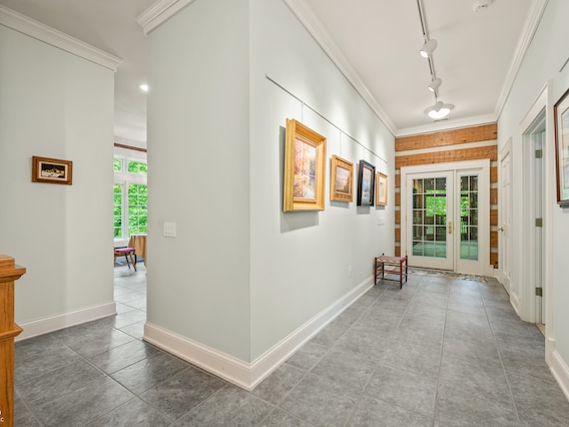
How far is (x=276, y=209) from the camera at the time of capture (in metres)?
2.17

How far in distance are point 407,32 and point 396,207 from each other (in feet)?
12.6

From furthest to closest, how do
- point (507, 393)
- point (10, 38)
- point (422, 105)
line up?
point (422, 105), point (10, 38), point (507, 393)

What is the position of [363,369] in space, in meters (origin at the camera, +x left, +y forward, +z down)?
(-0.60, 2.07, 1.19)

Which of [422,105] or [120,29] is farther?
[422,105]

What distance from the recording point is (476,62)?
3353 mm

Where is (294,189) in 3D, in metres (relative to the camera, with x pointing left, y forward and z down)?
(-0.08, 2.28, -0.20)

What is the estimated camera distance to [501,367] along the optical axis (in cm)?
206

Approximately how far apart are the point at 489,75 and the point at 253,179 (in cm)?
382

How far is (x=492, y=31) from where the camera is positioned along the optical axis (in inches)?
109

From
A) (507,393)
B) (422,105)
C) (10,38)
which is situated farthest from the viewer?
(422,105)

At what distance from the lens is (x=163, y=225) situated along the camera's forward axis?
2.48m

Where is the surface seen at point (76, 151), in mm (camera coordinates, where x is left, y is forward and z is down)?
(2260, 3068, -671)

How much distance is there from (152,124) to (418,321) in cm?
337

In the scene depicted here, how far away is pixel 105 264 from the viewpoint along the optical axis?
3285mm

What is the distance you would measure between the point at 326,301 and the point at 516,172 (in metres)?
2.83

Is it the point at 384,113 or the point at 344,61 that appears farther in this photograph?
the point at 384,113

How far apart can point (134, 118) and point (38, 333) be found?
4207 mm

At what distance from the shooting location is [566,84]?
1.82 meters

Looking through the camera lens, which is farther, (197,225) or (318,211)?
(318,211)

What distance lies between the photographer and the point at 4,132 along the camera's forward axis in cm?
262

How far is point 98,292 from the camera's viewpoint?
321 cm

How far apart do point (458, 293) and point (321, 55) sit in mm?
3723
